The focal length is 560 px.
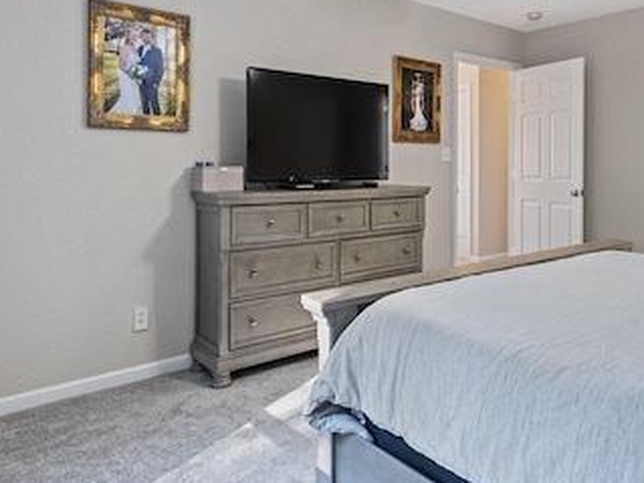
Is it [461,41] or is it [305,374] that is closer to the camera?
[305,374]

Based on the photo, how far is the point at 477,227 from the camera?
6090mm

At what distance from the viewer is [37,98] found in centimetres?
300

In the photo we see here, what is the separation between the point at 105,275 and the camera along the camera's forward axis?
3.28 meters

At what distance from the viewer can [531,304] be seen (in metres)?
1.64

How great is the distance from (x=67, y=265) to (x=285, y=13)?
1916 millimetres

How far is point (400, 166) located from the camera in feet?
14.2

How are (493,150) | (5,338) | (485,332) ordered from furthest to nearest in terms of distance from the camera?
(493,150), (5,338), (485,332)

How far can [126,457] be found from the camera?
8.45 feet

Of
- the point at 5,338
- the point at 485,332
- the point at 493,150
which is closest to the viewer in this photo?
the point at 485,332

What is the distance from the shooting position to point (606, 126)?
429 centimetres

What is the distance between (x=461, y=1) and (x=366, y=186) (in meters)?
1.68

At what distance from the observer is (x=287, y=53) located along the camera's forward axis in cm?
366

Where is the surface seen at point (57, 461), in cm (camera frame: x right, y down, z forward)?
(-98, 83, 260)

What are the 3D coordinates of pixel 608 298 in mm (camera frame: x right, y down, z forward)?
(915, 183, 1689)

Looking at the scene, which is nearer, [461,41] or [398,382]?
[398,382]

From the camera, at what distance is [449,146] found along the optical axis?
15.0ft

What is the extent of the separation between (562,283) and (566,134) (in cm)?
298

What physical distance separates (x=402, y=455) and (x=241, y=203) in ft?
6.07

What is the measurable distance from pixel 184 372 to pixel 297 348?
2.05ft

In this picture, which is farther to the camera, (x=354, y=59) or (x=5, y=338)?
(x=354, y=59)

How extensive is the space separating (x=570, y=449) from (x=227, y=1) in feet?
10.3

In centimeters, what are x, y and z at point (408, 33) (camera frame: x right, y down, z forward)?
(68, -162, 416)
